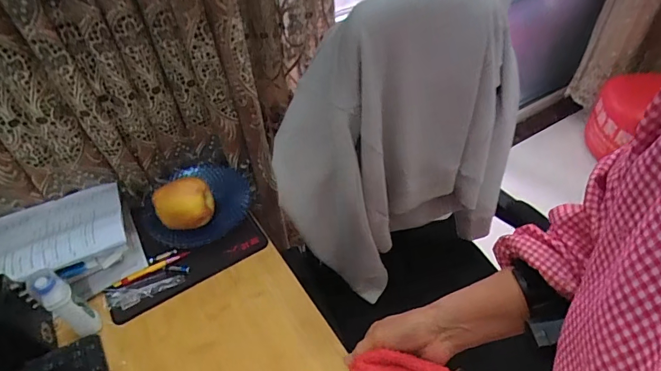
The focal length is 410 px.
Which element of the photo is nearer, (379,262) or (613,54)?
(379,262)

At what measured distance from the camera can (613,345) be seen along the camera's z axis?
0.798ft

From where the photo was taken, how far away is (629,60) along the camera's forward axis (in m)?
2.303

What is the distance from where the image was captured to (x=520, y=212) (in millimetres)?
1114

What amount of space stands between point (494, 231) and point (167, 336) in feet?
2.757

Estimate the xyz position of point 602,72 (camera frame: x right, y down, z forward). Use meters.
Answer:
(1.478, -0.612, 2.243)

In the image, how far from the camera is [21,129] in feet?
2.336

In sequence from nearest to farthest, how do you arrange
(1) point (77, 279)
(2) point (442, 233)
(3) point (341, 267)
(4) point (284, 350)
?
(4) point (284, 350) → (1) point (77, 279) → (3) point (341, 267) → (2) point (442, 233)

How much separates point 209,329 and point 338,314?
0.424 m

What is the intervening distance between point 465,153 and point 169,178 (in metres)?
0.645

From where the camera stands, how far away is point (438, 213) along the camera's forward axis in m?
1.051

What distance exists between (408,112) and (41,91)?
63.0cm

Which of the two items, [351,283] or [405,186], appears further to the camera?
[351,283]

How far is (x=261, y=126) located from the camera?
2.912 ft

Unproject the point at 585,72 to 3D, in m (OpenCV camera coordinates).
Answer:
(1.392, -0.615, 2.253)

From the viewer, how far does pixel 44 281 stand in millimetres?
607

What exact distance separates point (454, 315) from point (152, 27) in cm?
64.1

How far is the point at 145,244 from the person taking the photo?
2.585ft

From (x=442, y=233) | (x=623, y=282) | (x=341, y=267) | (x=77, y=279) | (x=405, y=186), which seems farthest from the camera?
(x=442, y=233)

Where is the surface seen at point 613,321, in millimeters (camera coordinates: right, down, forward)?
(168, 81, 246)

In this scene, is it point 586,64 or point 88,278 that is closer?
point 88,278

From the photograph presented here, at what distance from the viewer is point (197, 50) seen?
2.388 feet

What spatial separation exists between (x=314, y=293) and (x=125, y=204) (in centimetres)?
47.5
